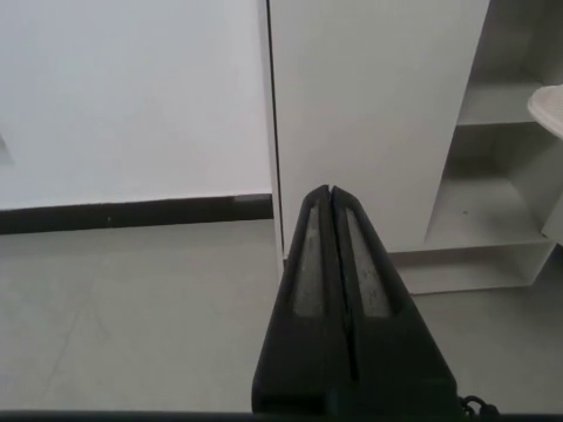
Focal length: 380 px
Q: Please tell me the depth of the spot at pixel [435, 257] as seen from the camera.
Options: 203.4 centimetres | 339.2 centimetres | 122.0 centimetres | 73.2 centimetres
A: 73.2 centimetres
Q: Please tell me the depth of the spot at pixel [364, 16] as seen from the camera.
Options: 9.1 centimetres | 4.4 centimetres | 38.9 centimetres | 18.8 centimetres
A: 38.9 centimetres
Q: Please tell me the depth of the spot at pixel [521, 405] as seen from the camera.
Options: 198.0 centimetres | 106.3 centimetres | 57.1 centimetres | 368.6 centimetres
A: 57.1 centimetres
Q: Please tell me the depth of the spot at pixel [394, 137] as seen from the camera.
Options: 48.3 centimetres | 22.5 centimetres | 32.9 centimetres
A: 48.3 centimetres
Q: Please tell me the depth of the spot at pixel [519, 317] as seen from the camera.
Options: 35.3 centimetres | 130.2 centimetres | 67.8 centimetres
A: 67.8 centimetres
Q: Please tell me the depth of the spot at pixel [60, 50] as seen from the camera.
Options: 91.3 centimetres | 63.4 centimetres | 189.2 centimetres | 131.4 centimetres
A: 63.4 centimetres
